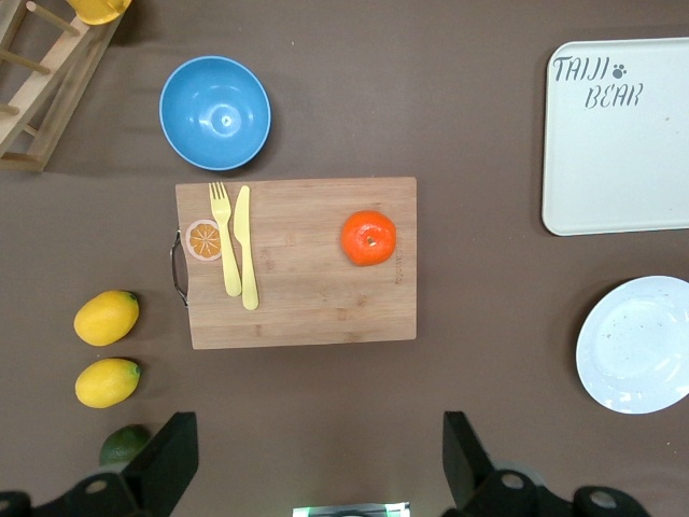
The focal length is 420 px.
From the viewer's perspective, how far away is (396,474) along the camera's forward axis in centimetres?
68.1

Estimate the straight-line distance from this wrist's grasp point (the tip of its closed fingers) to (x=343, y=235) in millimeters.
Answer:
402

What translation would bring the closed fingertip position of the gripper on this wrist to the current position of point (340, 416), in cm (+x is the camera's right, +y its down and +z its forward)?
(-0.1, 17.9, 49.2)

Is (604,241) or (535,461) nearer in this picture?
(604,241)

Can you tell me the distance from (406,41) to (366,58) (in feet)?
0.193

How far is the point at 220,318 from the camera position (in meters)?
0.604

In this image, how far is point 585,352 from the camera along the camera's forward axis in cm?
64.6

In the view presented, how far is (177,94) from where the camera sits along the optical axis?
520 mm

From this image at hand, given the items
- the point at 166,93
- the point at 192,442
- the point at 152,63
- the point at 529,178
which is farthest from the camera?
the point at 529,178

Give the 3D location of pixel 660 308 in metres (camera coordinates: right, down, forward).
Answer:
(0.492, 0.072, 0.651)

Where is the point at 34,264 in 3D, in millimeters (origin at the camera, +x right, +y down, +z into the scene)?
(-445, 2, 587)

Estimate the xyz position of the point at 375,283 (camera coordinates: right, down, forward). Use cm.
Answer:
(3.9, 3.0, 60.8)

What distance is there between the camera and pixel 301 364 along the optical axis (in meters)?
0.637

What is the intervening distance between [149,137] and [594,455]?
0.858m

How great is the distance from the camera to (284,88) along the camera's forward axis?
1.855ft

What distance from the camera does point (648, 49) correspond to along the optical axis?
579mm

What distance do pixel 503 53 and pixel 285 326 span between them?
49.2cm

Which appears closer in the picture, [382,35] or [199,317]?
[382,35]

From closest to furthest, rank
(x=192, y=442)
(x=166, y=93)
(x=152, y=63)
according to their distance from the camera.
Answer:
(x=192, y=442)
(x=166, y=93)
(x=152, y=63)

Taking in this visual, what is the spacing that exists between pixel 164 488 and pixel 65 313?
1.962ft

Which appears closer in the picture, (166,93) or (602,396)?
(166,93)

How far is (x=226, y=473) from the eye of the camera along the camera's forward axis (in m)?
0.664

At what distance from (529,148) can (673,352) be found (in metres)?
0.412

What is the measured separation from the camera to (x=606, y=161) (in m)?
0.604

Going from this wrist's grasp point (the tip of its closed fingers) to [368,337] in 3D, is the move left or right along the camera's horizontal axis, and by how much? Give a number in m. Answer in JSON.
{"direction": "right", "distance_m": 0.041}

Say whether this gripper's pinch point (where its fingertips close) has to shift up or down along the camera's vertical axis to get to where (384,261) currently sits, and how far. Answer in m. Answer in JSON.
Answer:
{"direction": "up", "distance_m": 0.065}

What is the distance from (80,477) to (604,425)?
0.851 m
